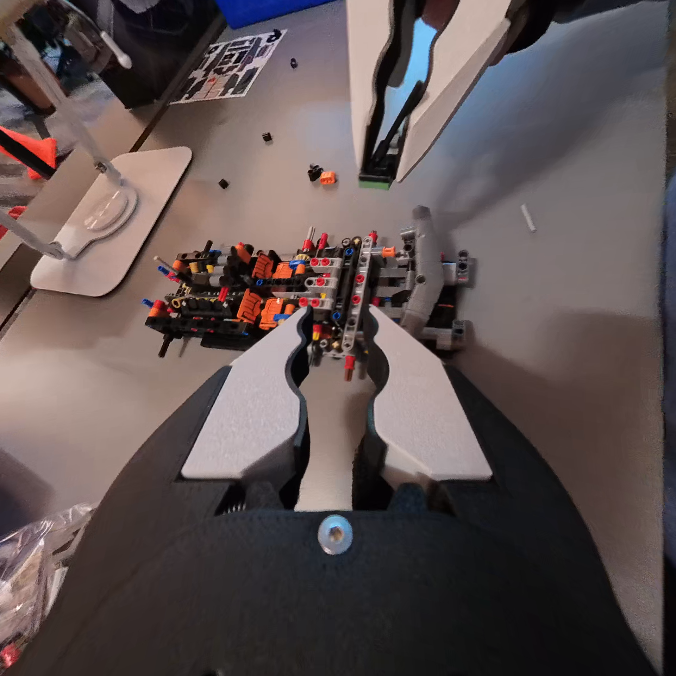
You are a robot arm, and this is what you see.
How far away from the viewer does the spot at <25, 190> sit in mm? ~2402 millimetres.
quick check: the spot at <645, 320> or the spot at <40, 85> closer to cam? The spot at <645, 320>.
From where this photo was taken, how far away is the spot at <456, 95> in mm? ~122 millimetres.
